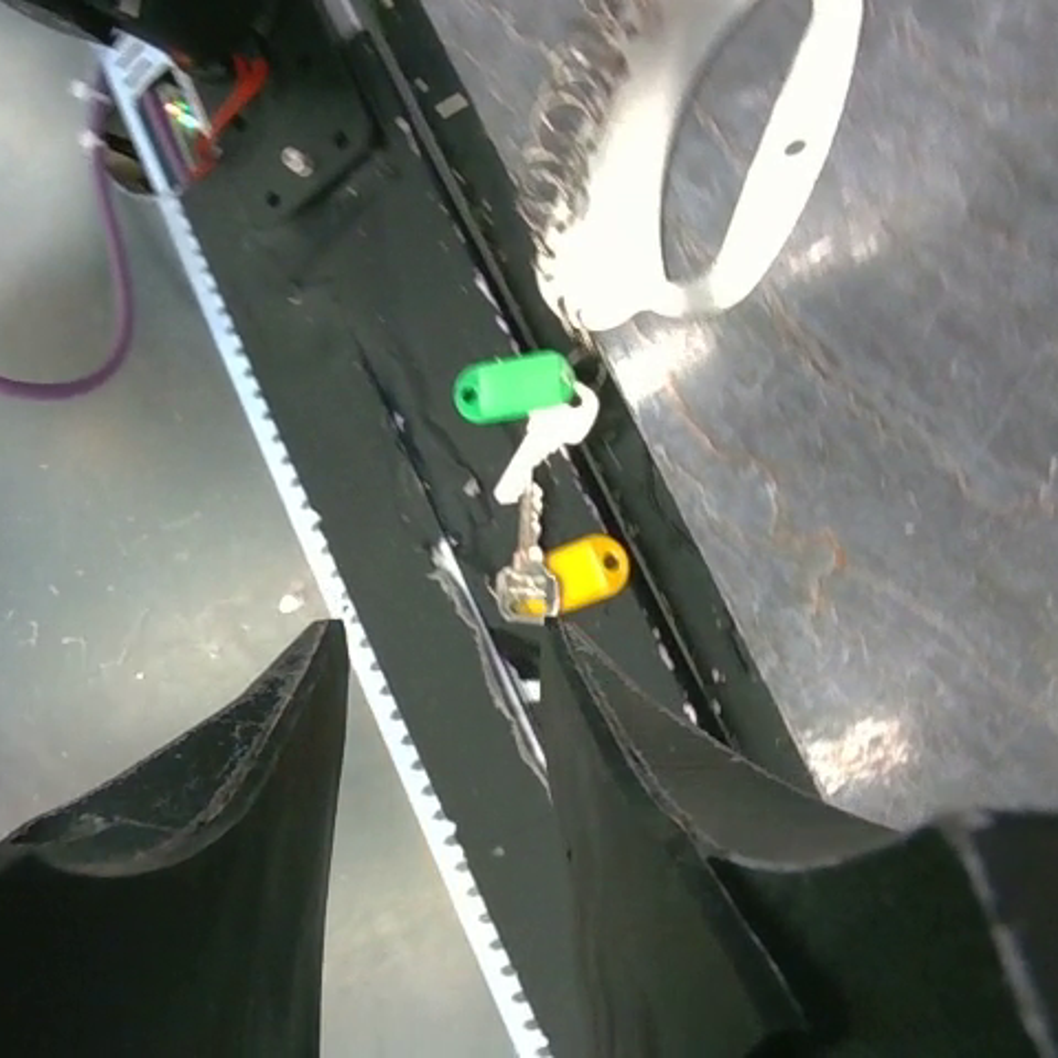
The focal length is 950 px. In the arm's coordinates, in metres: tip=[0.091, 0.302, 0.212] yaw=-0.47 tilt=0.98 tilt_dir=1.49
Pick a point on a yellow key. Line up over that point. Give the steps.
Yellow key: at (589, 574)
Going straight down, the gripper lands at: (740, 574)
Offset right in the picture ≈ -0.053 m
Offset up in the picture ≈ -0.001 m
Picture right, in the arm's axes = (cos(yaw), sin(yaw)) = (cos(-0.47), sin(-0.47)) = (0.892, -0.453)
Picture up, in the arm's axes = (-sin(yaw), cos(yaw)) = (0.453, 0.892)
Move = offset right × picture right + offset up × picture up = -0.053 × (0.892, -0.453) + (-0.001) × (0.453, 0.892) = (-0.048, 0.023) m
New position = tip + move = (0.091, 0.302) + (-0.048, 0.023) = (0.043, 0.325) m
Length of the move = √((-0.048)² + 0.023²) = 0.053 m
Lined up before the move (within 0.02 m)? 0.053 ≥ 0.02, so no
